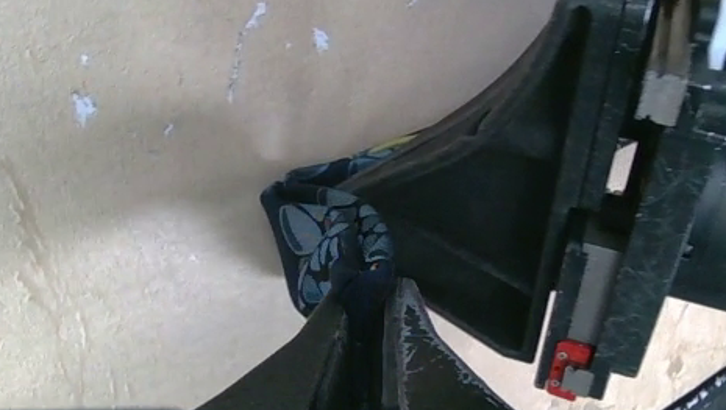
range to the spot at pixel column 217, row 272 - 21.1 cm.
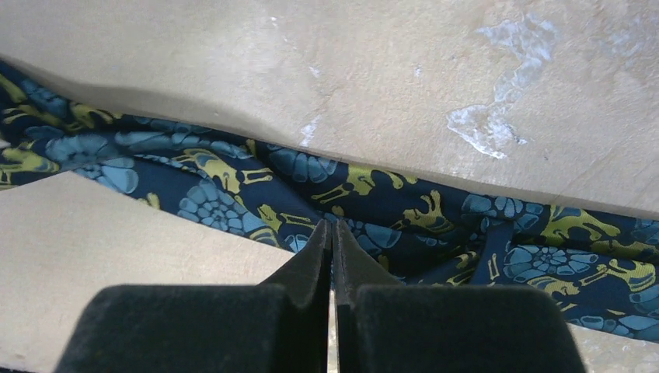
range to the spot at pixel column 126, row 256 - 21.5 cm.
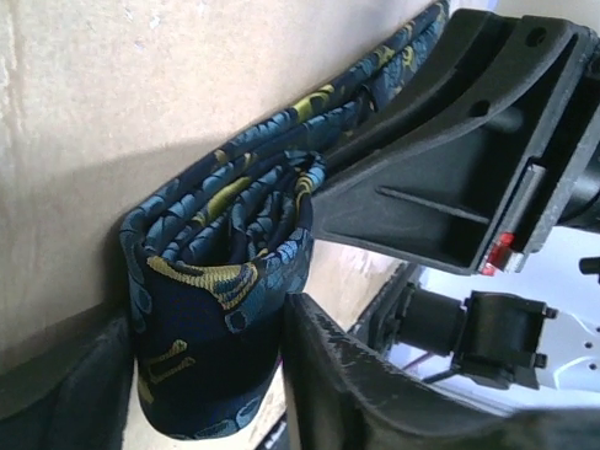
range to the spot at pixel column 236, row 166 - 16.9 cm.
